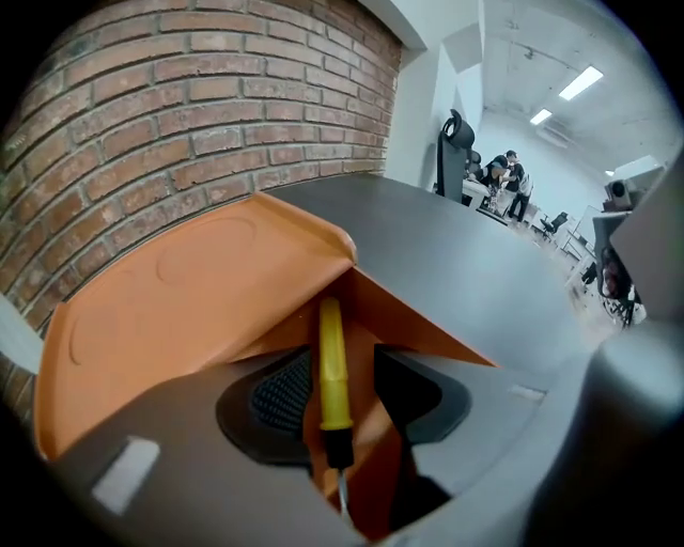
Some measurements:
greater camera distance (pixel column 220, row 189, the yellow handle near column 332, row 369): Pixel column 220, row 189.
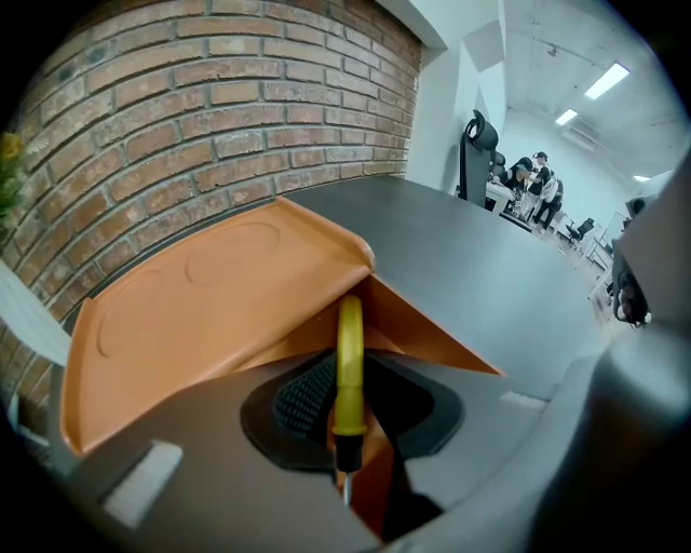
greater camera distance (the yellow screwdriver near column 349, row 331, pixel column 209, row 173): Pixel column 209, row 173.
